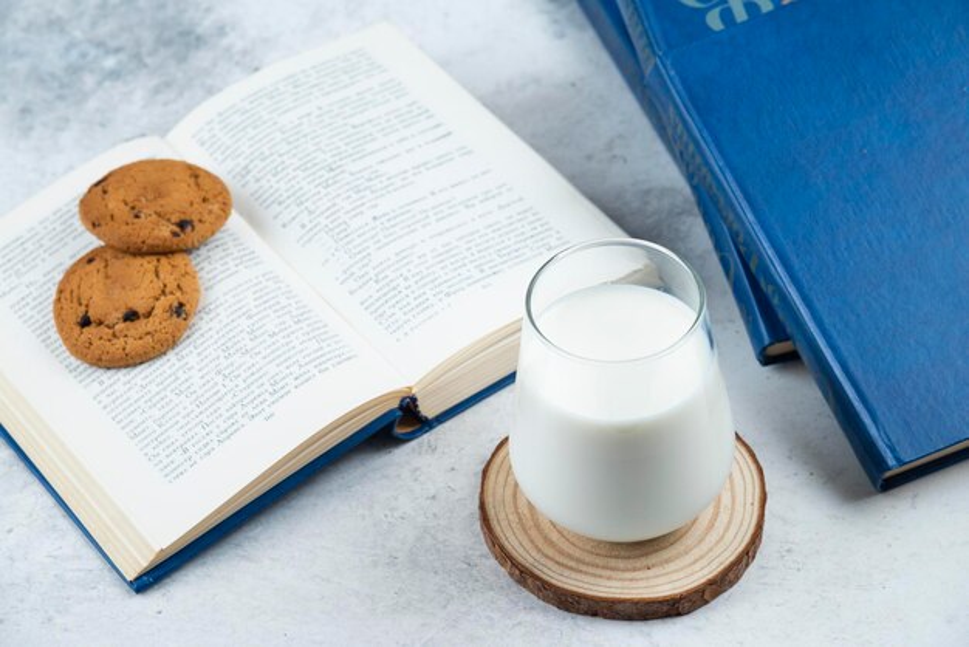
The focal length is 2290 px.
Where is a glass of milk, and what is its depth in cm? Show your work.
Pixel: (618, 393)
Edges: (612, 239), (627, 539)
Apparent size = sqrt((627 - 612)**2 + (539 - 239)**2) = 300 px
Physical size ~ 10.6 cm
Distance = focal length * physical size / apparent size = 2290 * 10.6 / 300 = 80.9 cm
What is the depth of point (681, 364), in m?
0.79
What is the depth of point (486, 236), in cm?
97.2
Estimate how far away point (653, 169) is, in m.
1.04
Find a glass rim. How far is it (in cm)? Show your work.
Pixel: (618, 245)
Edges: (525, 291), (705, 299)
Apparent size = sqrt((705 - 525)**2 + (299 - 291)**2) = 180 px
Physical size ~ 6.4 cm
Distance = focal length * physical size / apparent size = 2290 * 6.4 / 180 = 81.4 cm
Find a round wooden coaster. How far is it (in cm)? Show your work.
Pixel: (624, 564)
Edges: (485, 542), (754, 548)
Apparent size = sqrt((754 - 485)**2 + (548 - 542)**2) = 269 px
Physical size ~ 10.0 cm
Distance = focal length * physical size / apparent size = 2290 * 10.0 / 269 = 85.1 cm
